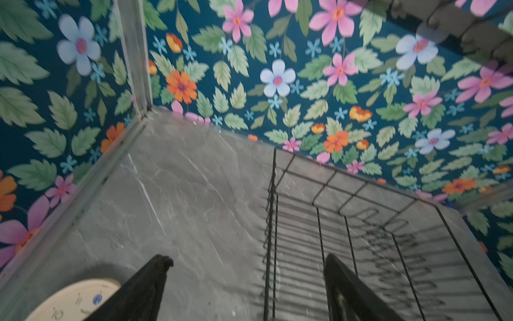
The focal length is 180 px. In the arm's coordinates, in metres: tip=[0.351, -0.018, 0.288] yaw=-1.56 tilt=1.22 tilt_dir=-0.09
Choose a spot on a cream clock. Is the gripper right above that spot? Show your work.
Cream clock: pixel (75, 300)
Spot straight below the gripper: (195, 315)
Offset right in the picture: about -0.161 m
Offset up in the picture: about 0.010 m
Picture right, in the arm's axes = (cos(yaw), sin(yaw)) = (cos(-1.56), sin(-1.56)) = (0.011, -1.000)
Picture up, in the arm's axes = (-sin(yaw), cos(yaw)) = (1.000, 0.011)
Move = offset right * picture right + offset up * picture up = -0.161 * (0.011, -1.000) + 0.010 * (1.000, 0.011) = (0.008, 0.161) m
Target = tip + move = (0.351, -0.018) + (0.008, 0.161) = (0.359, 0.143) m
Length of the move = sqrt(0.008^2 + 0.161^2) = 0.161 m
Lined up (within 0.02 m)? 0.161 >= 0.02, so no
